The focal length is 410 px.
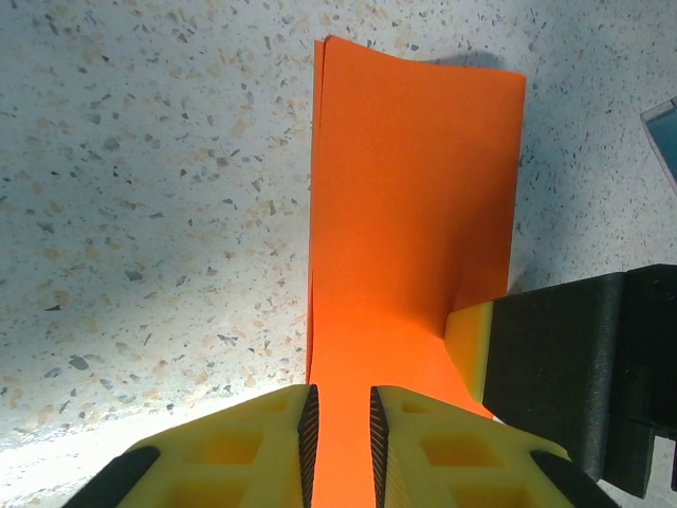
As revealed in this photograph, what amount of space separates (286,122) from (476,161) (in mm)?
86

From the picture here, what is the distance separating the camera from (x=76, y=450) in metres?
0.11

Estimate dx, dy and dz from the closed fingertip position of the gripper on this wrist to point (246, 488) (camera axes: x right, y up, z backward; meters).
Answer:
(-0.014, 0.002, 0.038)

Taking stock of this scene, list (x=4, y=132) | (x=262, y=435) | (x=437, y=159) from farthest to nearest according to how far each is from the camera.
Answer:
(x=437, y=159) > (x=4, y=132) > (x=262, y=435)

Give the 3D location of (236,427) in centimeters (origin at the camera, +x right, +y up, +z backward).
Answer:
(-1.7, -2.9, -6.9)

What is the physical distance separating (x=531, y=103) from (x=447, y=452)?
18.2cm

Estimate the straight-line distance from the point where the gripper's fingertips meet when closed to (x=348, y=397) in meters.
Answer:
0.07

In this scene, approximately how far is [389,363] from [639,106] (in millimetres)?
236

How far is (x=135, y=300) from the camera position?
0.375 feet

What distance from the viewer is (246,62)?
122 millimetres

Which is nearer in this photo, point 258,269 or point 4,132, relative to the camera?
point 4,132

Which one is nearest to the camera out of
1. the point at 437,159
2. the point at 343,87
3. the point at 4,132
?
the point at 4,132

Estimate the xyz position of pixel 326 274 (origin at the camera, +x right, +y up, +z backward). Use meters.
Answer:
(-0.004, -0.007, -0.145)

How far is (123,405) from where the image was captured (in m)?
0.12

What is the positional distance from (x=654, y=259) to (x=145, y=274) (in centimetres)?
34.0

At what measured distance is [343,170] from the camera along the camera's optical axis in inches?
5.64

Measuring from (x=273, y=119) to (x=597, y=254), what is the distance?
222 millimetres

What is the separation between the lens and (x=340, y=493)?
16.3cm

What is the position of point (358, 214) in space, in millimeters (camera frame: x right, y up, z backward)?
(7, 14, -147)

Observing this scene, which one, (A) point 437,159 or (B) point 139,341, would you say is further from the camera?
(A) point 437,159

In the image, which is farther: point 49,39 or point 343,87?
point 343,87

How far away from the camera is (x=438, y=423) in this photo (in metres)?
0.07

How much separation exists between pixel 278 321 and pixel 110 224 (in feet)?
0.19

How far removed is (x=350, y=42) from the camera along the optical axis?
0.459 feet

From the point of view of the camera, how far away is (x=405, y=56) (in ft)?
0.49

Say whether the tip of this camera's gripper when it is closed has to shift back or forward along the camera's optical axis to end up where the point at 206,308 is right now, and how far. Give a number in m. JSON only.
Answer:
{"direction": "forward", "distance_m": 0.032}

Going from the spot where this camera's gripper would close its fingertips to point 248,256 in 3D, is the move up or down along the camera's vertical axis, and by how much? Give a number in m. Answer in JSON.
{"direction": "up", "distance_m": 0.033}
